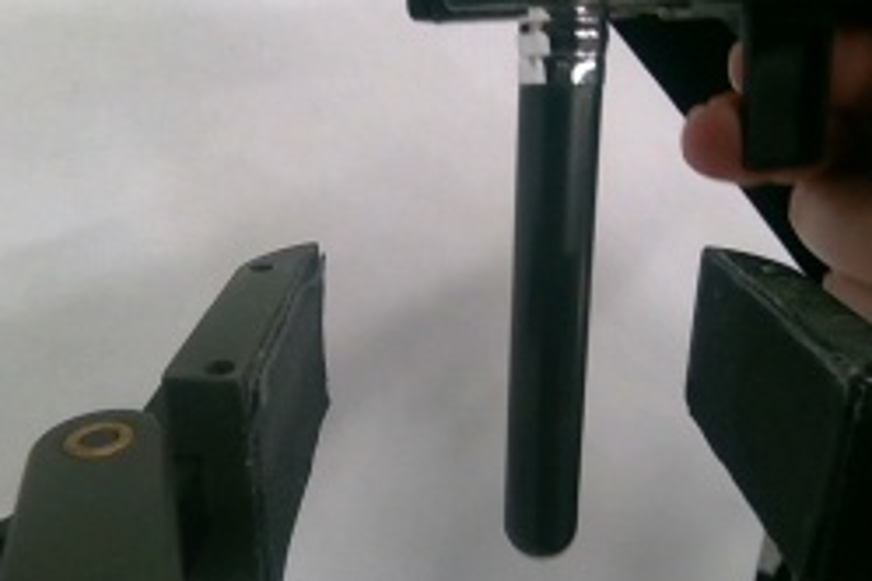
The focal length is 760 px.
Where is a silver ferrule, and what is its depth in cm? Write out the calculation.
Position in the image: (565, 29)
Opposite edges: (520, 45), (604, 45)
Span in pixels = 604 - 520 = 84 px
Real span ~ 1.1 cm
Distance = focal length * real span / span in pixels = 760 * 1.1 / 84 = 10.0 cm
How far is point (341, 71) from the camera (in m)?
0.24
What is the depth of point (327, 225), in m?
0.20
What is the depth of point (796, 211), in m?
0.17
